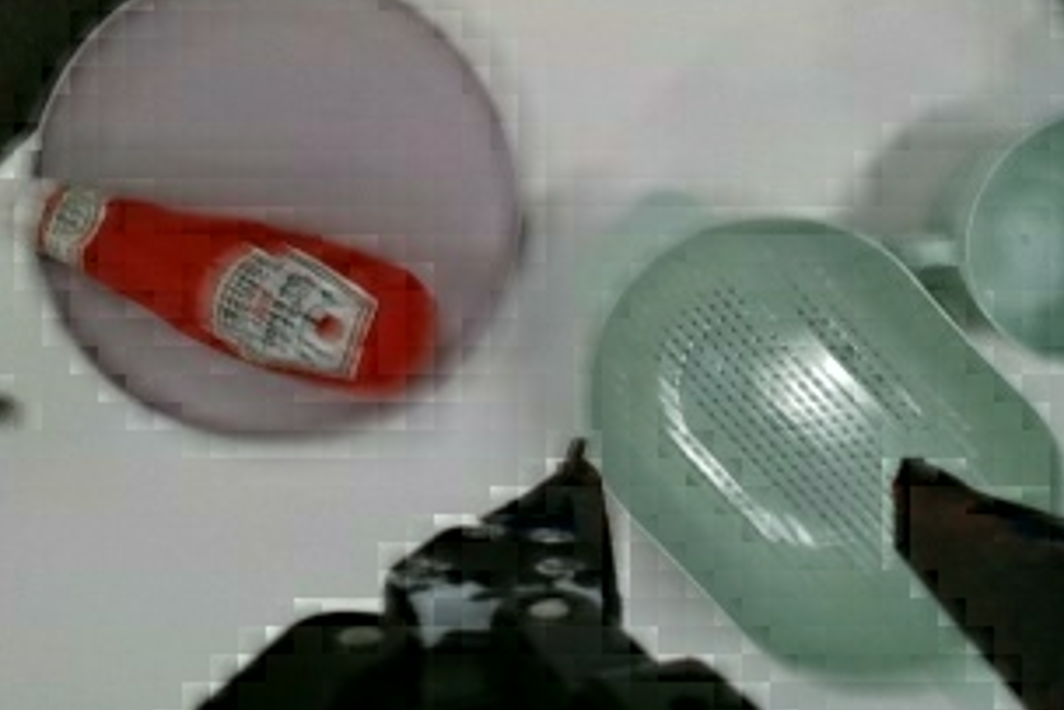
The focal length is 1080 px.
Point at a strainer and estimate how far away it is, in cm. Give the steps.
Location: (820, 438)
Endpoints: (691, 572), (950, 322)
Size in pixels = sqrt((950 - 691)**2 + (572 - 322)**2) = 360 px
Physical size ~ 18.3 cm
Depth = focal length * physical size / size in pixels = 1080 * 18.3 / 360 = 54.9 cm
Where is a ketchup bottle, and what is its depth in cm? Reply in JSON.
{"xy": [236, 295], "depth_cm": 50.2}
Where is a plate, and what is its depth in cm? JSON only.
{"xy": [278, 71], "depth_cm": 56.4}
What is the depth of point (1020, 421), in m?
0.56
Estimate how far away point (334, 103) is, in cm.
56.6
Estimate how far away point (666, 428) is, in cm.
56.0
